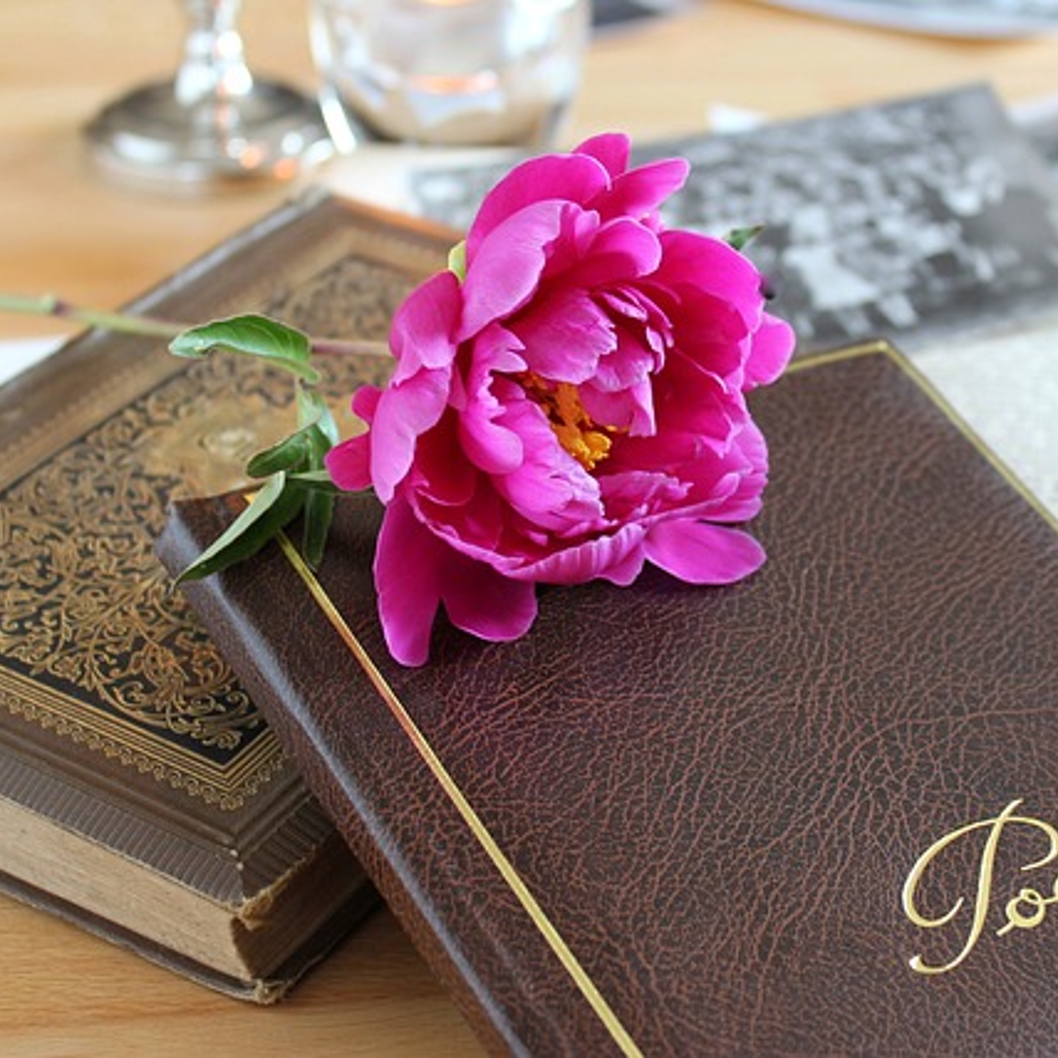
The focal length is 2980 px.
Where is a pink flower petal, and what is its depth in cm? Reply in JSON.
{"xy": [407, 583], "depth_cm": 57.5}
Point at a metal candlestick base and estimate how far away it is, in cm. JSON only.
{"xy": [209, 137], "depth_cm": 87.8}
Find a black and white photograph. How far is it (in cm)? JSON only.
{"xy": [898, 221], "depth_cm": 80.8}
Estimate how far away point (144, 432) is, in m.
0.67
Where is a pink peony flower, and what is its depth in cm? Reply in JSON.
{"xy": [566, 402], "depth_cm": 57.9}
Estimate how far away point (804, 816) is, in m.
0.57
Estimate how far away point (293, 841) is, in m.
0.58
